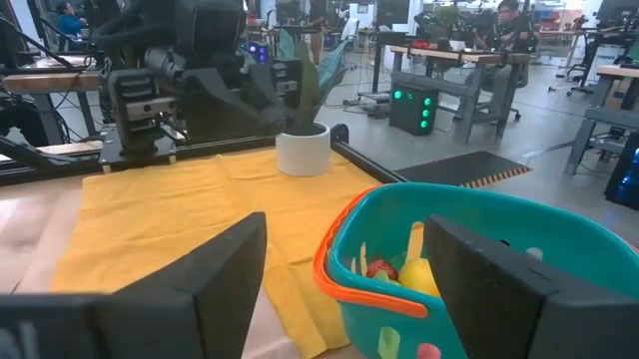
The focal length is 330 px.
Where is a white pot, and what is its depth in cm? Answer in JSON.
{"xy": [303, 151], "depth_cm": 54.6}
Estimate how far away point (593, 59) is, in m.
3.98
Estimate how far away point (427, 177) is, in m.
2.52
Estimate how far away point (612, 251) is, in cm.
24.9
